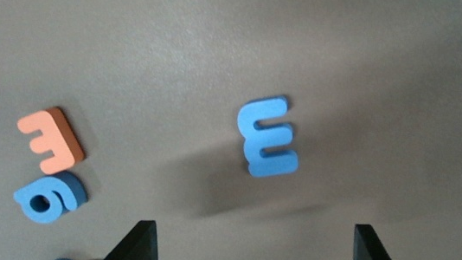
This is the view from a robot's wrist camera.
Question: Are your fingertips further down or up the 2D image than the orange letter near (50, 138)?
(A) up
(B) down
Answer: B

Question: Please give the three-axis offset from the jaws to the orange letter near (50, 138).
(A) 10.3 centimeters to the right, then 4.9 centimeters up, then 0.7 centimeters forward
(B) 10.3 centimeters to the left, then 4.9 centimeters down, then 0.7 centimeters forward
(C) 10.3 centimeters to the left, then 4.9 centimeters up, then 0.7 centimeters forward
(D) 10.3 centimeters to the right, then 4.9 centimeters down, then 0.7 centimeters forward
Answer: C

